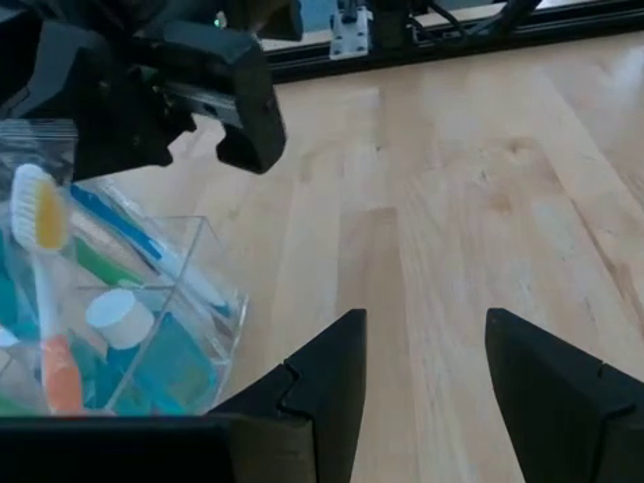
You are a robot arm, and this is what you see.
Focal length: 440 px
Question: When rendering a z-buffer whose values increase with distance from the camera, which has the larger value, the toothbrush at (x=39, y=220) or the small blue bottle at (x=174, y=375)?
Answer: the small blue bottle

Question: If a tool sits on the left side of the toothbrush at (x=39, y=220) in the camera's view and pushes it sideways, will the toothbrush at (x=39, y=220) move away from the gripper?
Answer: no

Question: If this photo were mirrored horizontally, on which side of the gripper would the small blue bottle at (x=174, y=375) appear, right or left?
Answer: right

